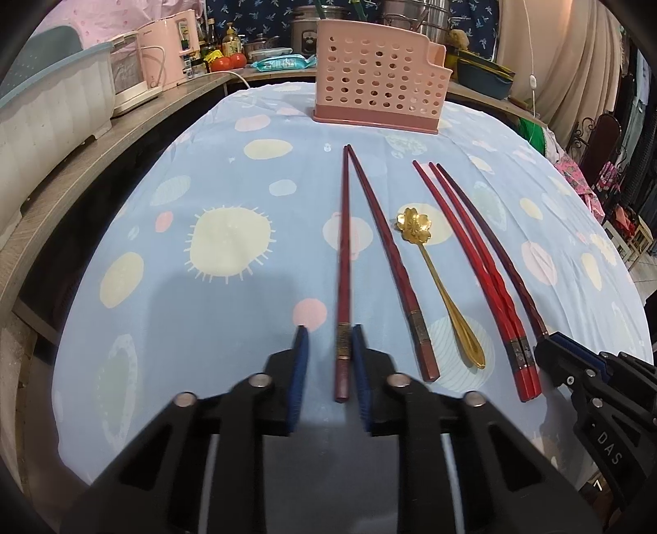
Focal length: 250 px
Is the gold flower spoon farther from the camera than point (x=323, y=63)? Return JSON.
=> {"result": false}
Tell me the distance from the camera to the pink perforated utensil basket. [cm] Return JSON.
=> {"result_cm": 24.9}
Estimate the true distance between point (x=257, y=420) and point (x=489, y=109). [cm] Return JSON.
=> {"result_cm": 101.9}
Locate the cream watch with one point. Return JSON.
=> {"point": null}
